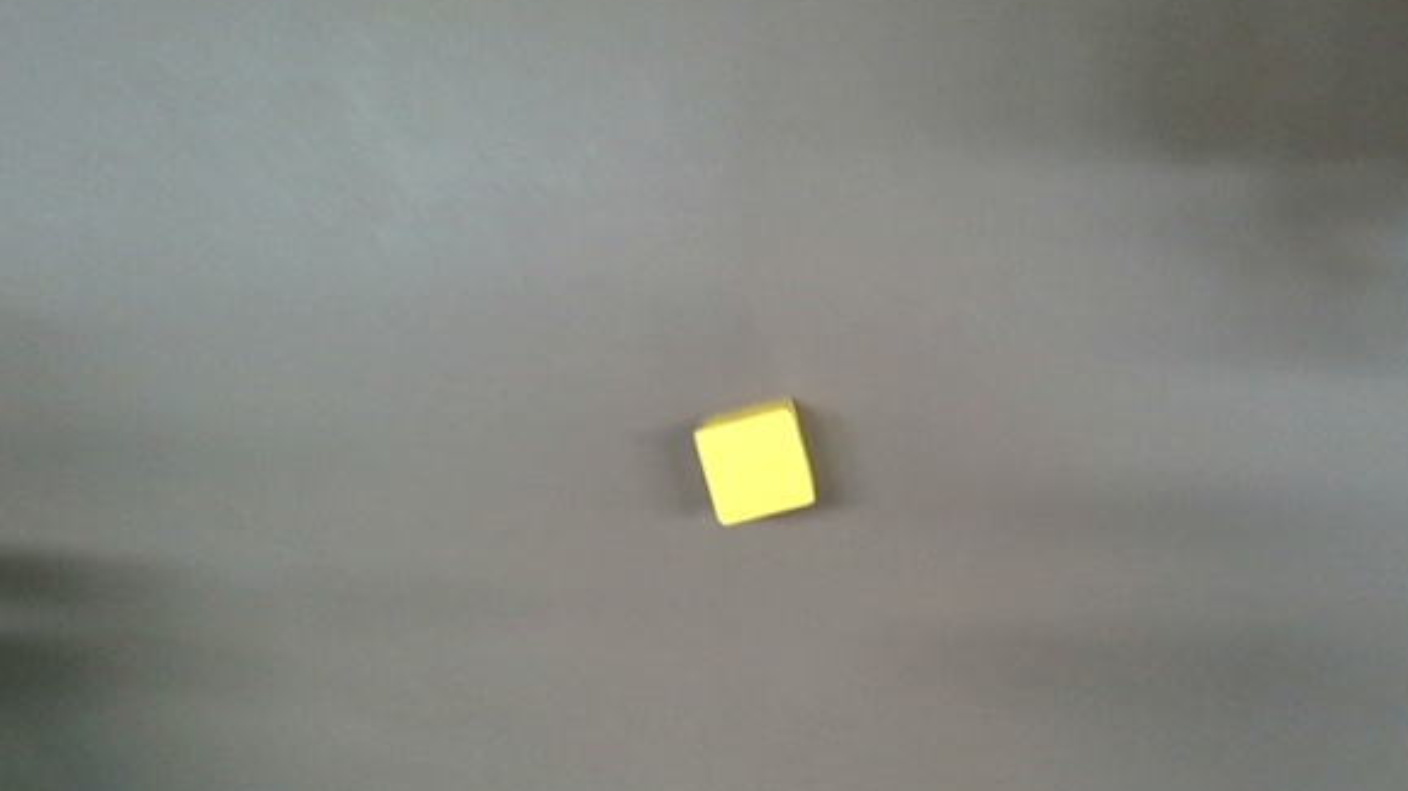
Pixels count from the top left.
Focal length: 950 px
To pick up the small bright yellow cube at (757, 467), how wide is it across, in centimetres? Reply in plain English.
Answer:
To fit around the small bright yellow cube at (757, 467), the fingers should spread 5.0 centimetres.
